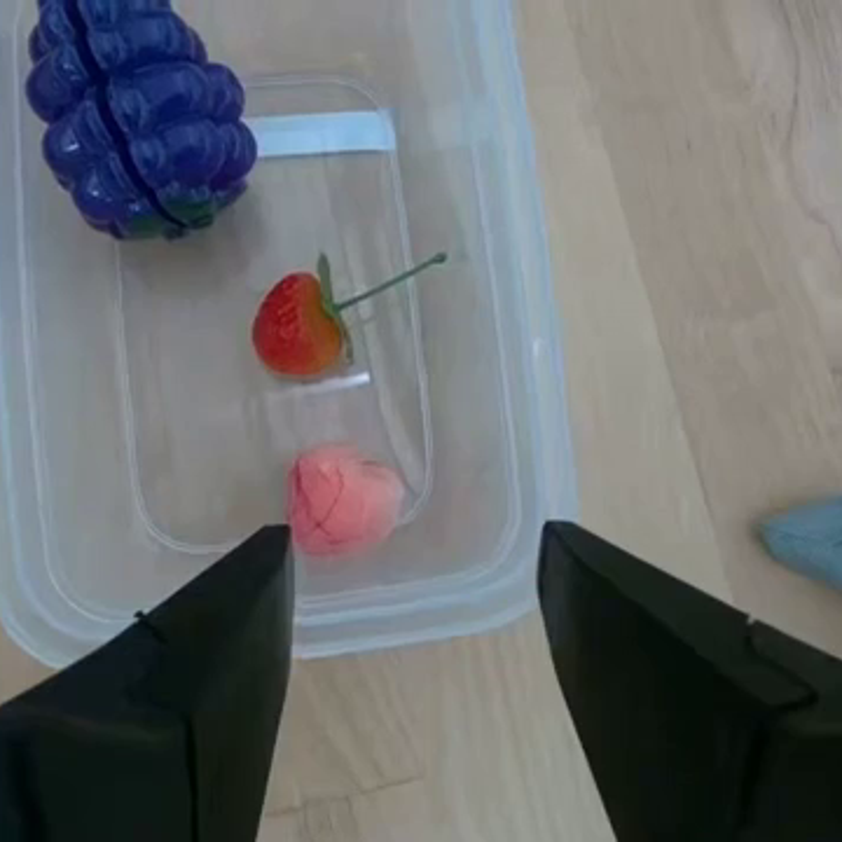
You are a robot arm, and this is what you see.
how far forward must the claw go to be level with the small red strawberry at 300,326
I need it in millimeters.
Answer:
Roughly 90 millimeters.
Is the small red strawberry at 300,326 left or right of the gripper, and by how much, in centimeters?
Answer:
2.1 centimeters left.
